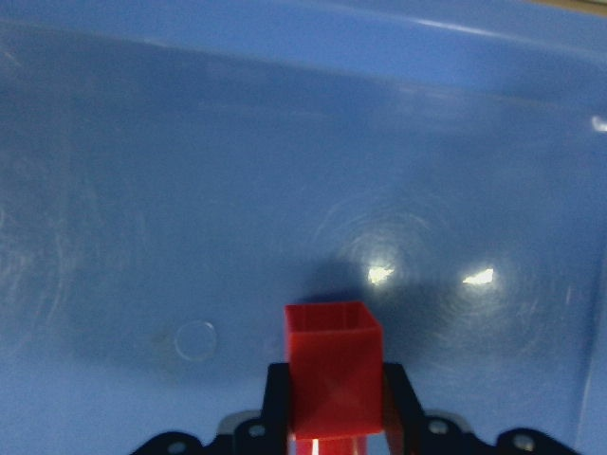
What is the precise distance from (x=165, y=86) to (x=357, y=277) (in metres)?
0.103

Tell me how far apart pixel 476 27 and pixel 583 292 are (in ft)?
0.415

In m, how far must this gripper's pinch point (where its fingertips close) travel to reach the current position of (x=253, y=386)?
0.038

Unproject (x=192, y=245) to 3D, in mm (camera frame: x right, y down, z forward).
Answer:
(-44, 7, 167)

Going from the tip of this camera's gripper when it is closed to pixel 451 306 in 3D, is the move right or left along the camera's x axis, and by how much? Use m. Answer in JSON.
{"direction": "right", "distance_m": 0.049}

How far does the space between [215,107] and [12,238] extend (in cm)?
8.7

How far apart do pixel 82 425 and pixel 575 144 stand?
22.9cm

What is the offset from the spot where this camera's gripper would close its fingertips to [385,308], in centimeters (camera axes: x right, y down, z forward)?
(2.0, -2.5, 2.0)

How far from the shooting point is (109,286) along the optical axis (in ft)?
0.541

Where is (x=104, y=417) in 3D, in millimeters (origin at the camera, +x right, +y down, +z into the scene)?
(-79, 74, 170)

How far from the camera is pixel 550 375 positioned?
0.195 meters

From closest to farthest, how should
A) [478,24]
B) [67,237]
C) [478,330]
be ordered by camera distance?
[478,24] < [67,237] < [478,330]

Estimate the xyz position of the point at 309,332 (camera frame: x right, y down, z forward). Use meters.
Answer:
(0.001, 0.035, 0.144)

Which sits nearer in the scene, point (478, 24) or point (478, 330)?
point (478, 24)

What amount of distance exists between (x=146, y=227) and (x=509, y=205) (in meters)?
0.146

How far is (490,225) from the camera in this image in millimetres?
183

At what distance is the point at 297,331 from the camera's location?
14.5cm

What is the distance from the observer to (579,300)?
0.193 meters

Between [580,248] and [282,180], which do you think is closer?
[282,180]

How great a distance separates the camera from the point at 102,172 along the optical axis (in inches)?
6.30

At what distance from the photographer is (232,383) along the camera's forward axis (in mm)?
175

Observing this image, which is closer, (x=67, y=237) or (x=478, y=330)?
(x=67, y=237)

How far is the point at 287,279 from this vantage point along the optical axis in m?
0.174

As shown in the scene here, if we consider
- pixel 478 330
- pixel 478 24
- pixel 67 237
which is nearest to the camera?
pixel 478 24

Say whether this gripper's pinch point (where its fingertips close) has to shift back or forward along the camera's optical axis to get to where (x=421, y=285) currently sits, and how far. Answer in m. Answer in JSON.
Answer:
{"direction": "forward", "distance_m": 0.021}

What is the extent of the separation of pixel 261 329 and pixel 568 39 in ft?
0.493

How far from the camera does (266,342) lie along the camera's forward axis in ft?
0.575
